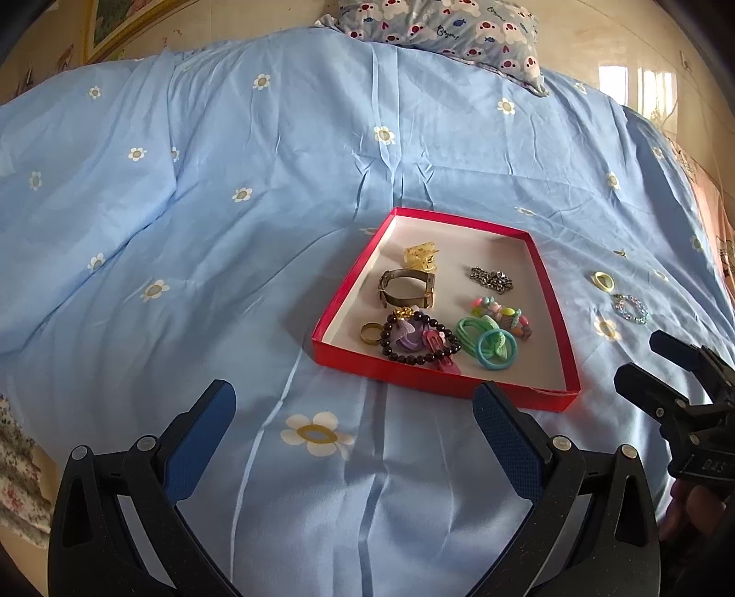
which one closer to camera, point (333,315) or point (350,474)? Answer: point (350,474)
how far is point (333,315) from point (298,435) in real life
I need it in metres. Answer: 0.107
I'd like the distance from the camera to point (454,312). I need it in metres. Answer: 0.266
Tell me the distance from the camera to point (444,479). I need it in metres. Answer: 0.142
Where along the depth axis is point (298,435), counting from the camera (metres)? Answer: 0.166
How long would a straight line from point (454,312) to point (350,474) be (metres)? Answer: 0.185
For this image, determine the depth of point (589,351). I need it in metres. Answer: 0.203
